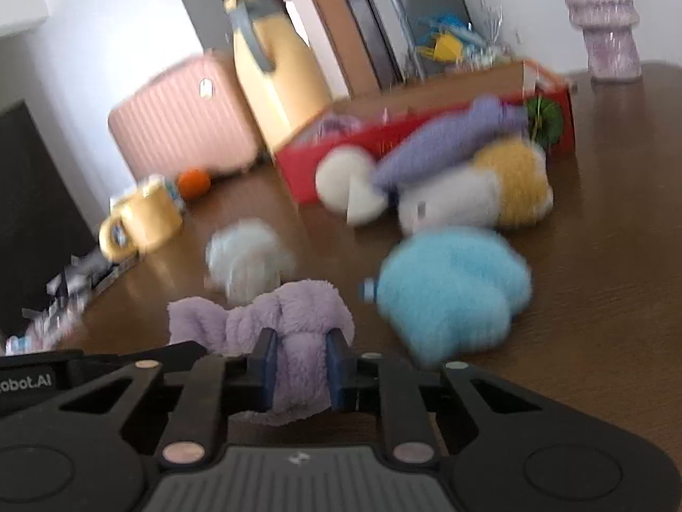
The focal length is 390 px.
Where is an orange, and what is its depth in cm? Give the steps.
Location: (193, 183)
Opposite edges: (179, 190), (211, 177)
Size in the image = sqrt((211 - 179)^2 + (190 - 177)^2) = 35 px
Actual size ≈ 6.5 cm
Depth = focal length * actual size / size in the image = 390 * 6.5 / 35 = 72.4 cm
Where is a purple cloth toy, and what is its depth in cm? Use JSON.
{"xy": [453, 134], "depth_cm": 27.4}
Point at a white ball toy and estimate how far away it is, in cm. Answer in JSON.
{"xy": [347, 187], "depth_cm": 37.8}
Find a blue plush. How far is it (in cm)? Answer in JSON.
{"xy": [453, 287], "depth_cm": 19.3}
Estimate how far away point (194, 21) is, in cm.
264.8
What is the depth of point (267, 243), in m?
0.295
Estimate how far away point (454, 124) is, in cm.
27.6
